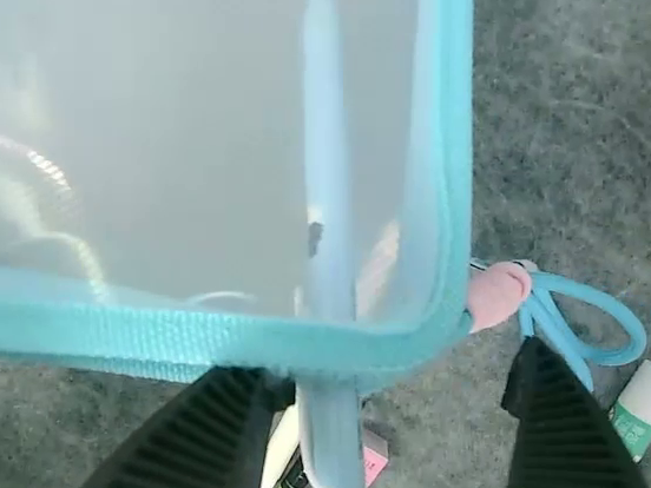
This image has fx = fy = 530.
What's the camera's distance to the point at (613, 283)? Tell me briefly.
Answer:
Depth: 218 mm.
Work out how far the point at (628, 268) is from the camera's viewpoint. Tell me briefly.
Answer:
216 mm from the camera.
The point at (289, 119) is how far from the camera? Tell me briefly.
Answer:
Approximately 191 mm.
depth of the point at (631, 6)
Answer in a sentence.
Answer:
The camera is 197 mm from the point at (631, 6).
